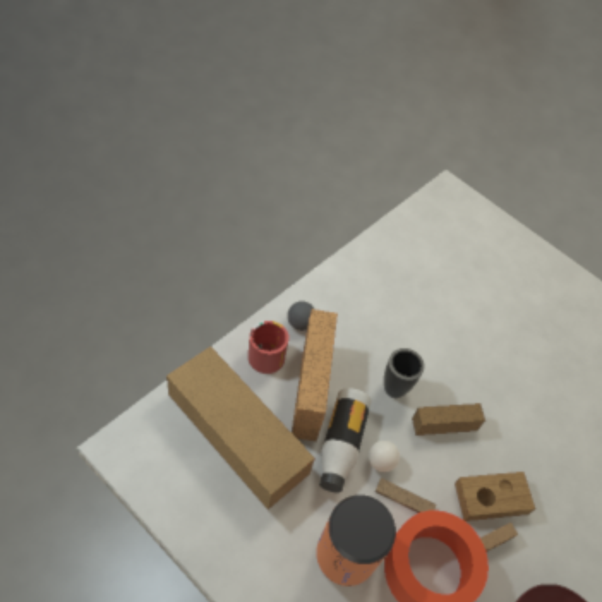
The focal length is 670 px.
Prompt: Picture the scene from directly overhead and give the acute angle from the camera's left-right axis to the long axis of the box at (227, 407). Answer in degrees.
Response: 48

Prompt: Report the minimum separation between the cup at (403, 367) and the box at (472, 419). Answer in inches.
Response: 1.0

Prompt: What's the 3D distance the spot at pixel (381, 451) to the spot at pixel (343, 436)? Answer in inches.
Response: 2.0

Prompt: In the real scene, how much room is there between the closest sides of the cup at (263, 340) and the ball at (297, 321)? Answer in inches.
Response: 1.1

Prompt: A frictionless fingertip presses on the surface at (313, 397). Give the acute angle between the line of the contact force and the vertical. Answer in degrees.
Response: 0

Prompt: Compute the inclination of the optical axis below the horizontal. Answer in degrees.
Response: 54

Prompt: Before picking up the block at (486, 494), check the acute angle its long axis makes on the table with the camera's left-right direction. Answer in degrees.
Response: 7

